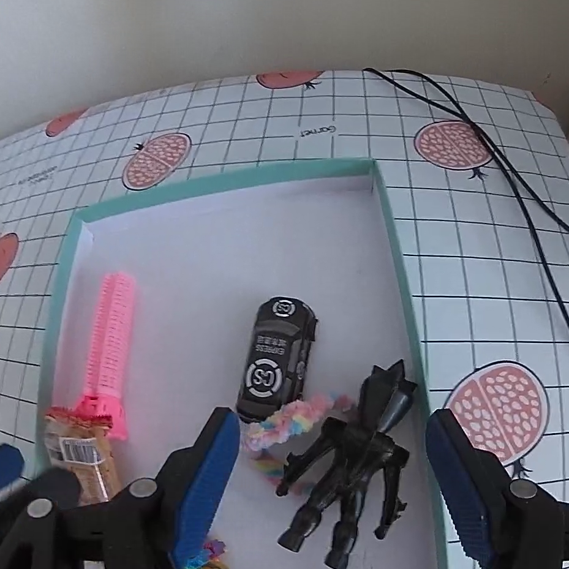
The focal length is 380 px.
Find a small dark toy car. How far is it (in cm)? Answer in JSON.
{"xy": [283, 335], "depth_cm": 19.5}
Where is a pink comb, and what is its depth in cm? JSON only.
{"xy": [99, 404], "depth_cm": 18.4}
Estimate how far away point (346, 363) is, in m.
0.21
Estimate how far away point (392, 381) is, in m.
0.18
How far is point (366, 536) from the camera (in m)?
0.18
